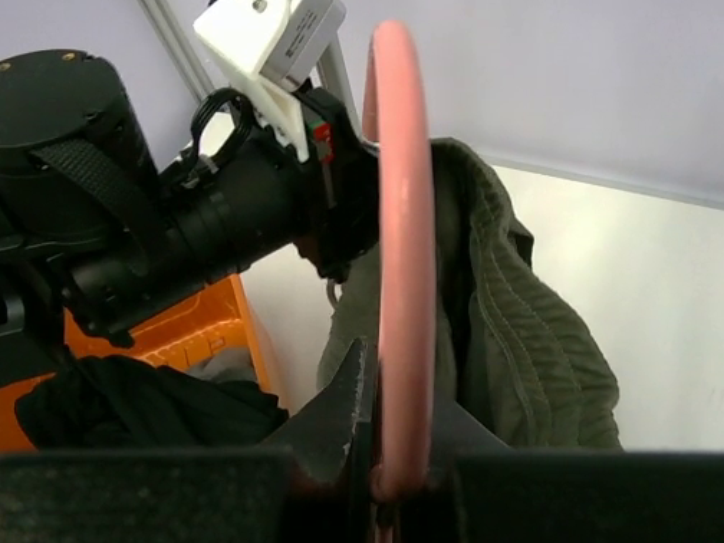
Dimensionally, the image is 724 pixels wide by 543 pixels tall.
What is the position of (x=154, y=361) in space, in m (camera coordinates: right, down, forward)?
(-0.260, 0.113, 0.717)

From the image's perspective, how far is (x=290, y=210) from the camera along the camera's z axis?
27.4 centimetres

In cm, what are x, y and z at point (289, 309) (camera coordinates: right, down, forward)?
(-9.5, 5.0, 74.8)

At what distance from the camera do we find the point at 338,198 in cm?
28.8

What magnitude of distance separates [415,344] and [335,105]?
0.672ft

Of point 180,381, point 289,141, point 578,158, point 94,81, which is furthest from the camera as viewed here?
point 578,158

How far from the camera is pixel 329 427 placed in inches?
3.43

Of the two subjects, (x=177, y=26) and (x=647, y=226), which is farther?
(x=177, y=26)

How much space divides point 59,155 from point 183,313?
534 millimetres

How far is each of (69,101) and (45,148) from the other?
0.021 metres

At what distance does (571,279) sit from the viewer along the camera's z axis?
677 millimetres

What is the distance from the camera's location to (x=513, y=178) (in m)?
0.790

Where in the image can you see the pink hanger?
[402, 216]

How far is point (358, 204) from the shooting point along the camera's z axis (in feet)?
1.013

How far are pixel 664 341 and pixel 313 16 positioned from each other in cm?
55.2

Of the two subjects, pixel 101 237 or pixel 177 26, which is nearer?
pixel 101 237

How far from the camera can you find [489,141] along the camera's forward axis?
0.811 metres

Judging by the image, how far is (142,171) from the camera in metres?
0.221
